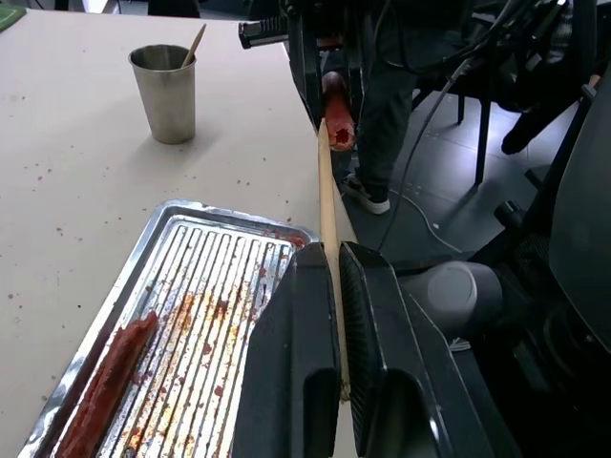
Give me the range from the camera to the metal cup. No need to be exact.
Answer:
approx. 370 mm
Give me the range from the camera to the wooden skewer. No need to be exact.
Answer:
approx. 129 mm
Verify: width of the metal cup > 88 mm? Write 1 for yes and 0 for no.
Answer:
0
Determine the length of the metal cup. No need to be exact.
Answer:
approx. 97 mm
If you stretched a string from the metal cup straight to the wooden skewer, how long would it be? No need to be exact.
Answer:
approx. 302 mm
